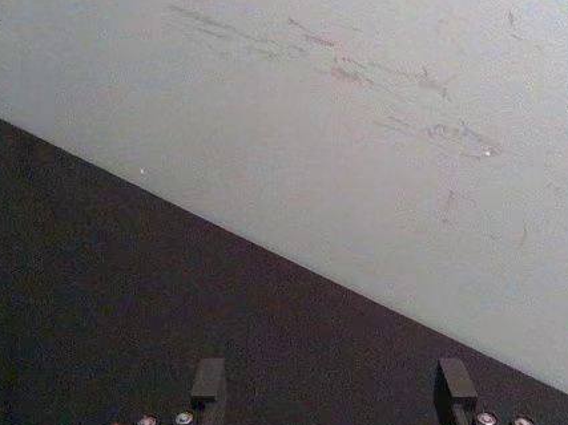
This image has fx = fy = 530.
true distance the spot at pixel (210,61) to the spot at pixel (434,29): 6.9 in
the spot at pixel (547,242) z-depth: 15.7 in
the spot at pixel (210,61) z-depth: 16.7 in
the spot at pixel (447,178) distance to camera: 15.9 in
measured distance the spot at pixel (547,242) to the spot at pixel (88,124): 15.9 in
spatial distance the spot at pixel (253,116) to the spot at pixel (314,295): 6.1 in
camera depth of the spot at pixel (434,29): 14.4 in
